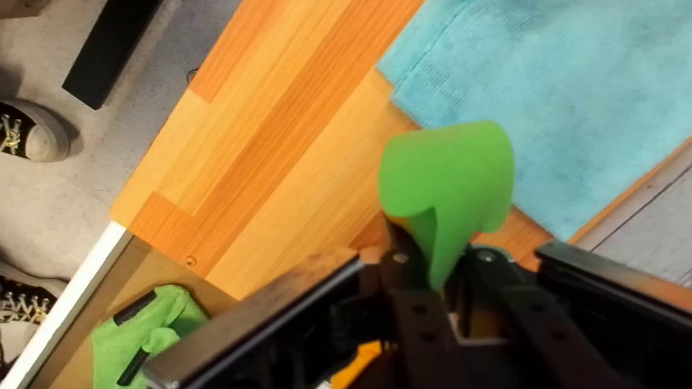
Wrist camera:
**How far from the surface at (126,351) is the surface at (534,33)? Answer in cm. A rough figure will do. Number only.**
43

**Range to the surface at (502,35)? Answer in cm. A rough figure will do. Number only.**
24

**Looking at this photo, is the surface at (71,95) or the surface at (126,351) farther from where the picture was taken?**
surface at (71,95)

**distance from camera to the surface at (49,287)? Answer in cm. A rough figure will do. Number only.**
100

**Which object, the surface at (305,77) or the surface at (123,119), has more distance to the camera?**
surface at (123,119)

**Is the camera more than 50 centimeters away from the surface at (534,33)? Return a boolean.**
false

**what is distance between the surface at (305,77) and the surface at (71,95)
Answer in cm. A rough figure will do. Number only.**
79

